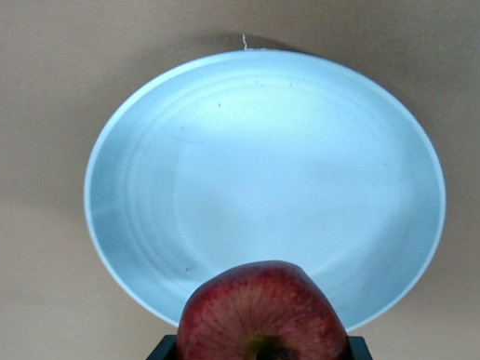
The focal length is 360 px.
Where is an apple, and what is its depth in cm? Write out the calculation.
Pixel: (260, 340)
Edge pixels: (177, 353), (346, 353)
Size in the image = 346 - 177 = 169 px
Physical size ≈ 6.2 cm
Depth = focal length × physical size / size in the image = 360 × 6.2 / 169 = 13.2 cm
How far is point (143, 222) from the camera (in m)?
0.216
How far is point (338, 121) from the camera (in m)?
0.185
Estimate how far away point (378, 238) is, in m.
0.227
